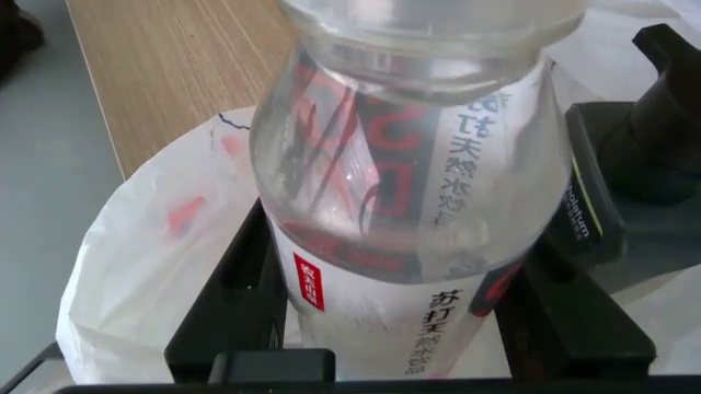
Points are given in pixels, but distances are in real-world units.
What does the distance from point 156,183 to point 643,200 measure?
175 mm

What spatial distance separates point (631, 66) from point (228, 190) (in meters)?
0.23

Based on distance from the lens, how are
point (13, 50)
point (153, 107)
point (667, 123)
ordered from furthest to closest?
point (13, 50) → point (153, 107) → point (667, 123)

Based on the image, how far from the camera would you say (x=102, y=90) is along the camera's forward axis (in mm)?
291

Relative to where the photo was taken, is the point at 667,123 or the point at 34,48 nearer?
the point at 667,123

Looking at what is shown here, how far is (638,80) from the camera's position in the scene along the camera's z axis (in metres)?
0.20

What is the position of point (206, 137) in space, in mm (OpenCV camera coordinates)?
(-67, -27, 164)

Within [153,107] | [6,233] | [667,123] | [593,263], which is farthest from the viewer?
[6,233]

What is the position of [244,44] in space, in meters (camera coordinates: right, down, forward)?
(-0.094, -0.134, 0.314)

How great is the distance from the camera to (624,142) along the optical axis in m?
0.12

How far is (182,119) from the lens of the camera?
0.895ft

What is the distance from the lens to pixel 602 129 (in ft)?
0.43

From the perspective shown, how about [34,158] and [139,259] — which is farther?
[34,158]

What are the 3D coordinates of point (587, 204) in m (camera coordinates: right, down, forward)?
(0.085, 0.003, 0.128)

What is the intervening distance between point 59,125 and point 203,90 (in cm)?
123.2

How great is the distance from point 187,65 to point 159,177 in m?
0.20

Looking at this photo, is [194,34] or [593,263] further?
[194,34]

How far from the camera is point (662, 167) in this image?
107 mm

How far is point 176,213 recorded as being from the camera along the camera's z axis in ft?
0.49

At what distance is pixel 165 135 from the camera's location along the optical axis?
266mm

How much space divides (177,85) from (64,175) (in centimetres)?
106.8

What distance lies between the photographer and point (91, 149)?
44.39 inches

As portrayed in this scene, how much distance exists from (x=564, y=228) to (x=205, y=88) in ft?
0.89
